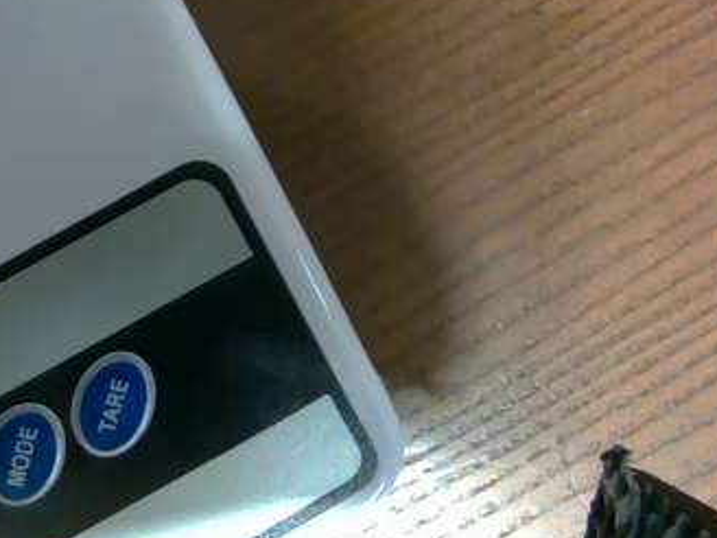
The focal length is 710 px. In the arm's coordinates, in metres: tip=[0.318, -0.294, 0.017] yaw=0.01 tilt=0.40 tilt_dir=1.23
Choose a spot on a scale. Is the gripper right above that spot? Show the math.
Scale: pixel (16, 193)
Where the gripper would land: (246, 484)
Offset right in the image ≈ -0.031 m
Offset up in the image ≈ 0.041 m
Image right, in the arm's axes = (cos(yaw), sin(yaw)) = (cos(0.01), sin(0.01)) = (1.000, 0.010)
Image up, in the arm's axes = (-sin(yaw), cos(yaw)) = (-0.010, 1.000)
Move = offset right × image right + offset up × image up = -0.031 × (1.000, 0.010) + 0.041 × (-0.010, 1.000) = (-0.031, 0.041) m
New position = tip + move = (0.318, -0.294) + (-0.031, 0.041) = (0.287, -0.253) m
Distance to move = √((-0.031)² + 0.041²) = 0.051 m
Lined up (within 0.02 m)? 0.051 ≥ 0.02, so no
